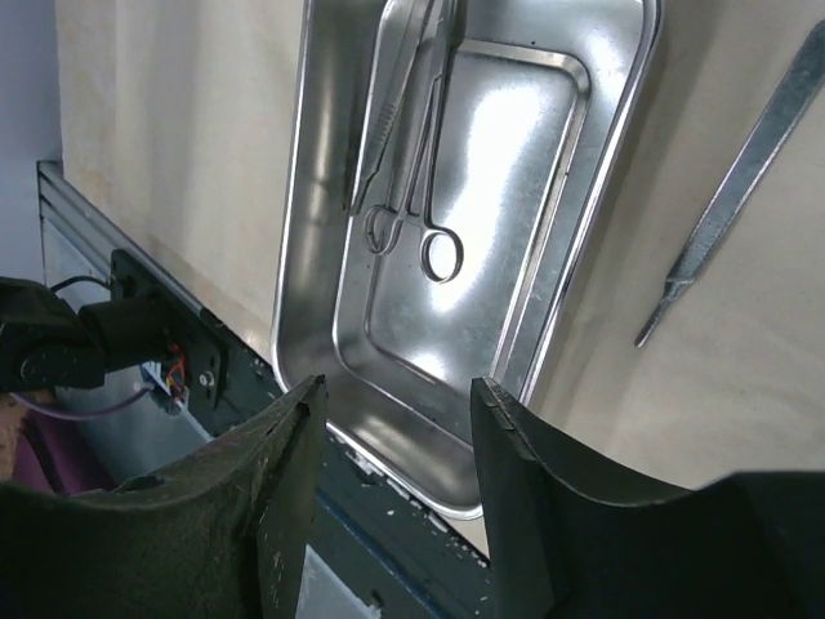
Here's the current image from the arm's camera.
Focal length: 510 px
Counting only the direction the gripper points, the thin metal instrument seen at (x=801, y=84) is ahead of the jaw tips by eight centimetres.
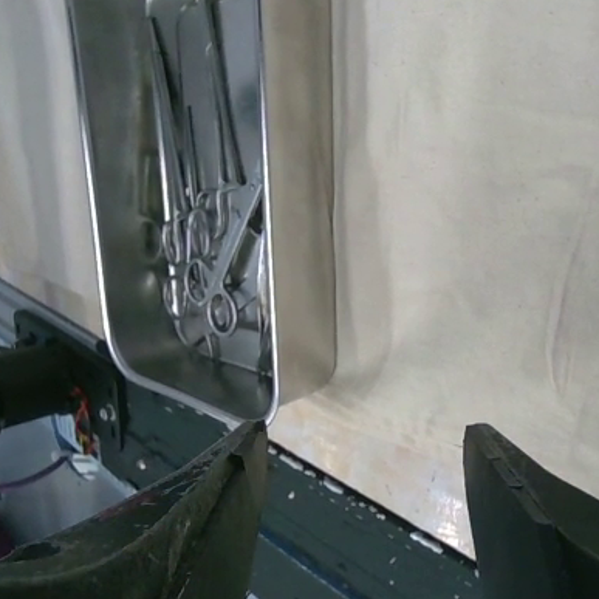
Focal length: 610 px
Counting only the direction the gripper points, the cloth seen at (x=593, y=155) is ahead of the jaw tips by nine centimetres.
